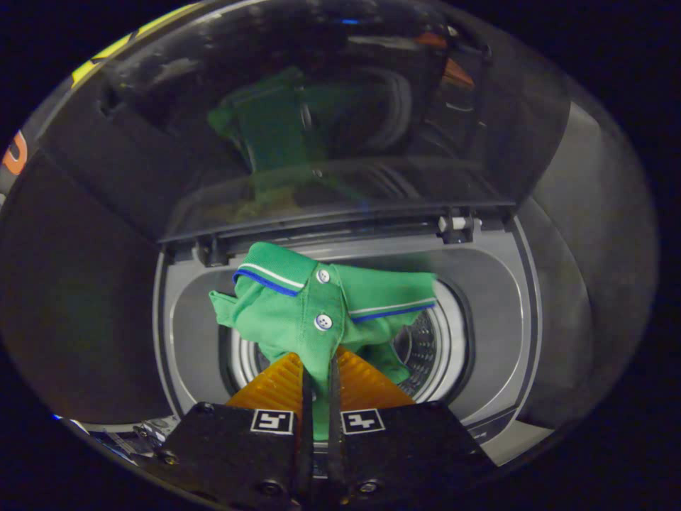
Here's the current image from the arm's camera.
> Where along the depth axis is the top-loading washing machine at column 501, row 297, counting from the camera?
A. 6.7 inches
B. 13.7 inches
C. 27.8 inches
A
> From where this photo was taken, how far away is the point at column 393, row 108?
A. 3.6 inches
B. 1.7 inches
A
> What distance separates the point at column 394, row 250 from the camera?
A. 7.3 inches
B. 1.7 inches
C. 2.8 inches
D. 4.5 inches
A
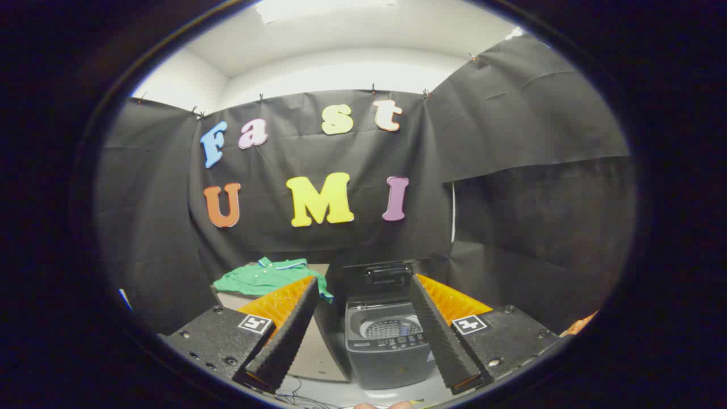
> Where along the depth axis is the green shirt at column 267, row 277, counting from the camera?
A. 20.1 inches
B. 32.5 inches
A
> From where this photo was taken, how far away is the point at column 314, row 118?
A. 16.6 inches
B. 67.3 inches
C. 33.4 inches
C
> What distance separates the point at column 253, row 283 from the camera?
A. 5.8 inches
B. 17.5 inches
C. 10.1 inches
B
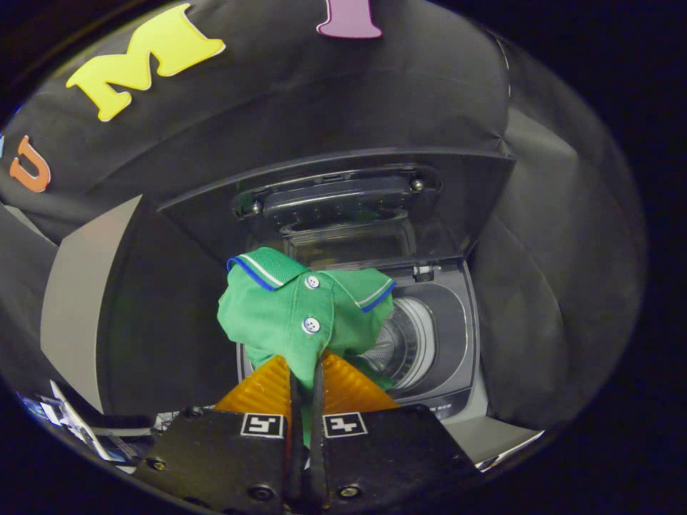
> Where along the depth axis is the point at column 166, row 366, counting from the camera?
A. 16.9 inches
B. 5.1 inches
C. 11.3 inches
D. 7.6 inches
D
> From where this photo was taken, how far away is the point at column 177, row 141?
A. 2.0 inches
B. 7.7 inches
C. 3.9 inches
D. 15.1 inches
D
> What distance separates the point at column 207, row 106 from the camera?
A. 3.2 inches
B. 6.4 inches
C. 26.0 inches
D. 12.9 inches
D
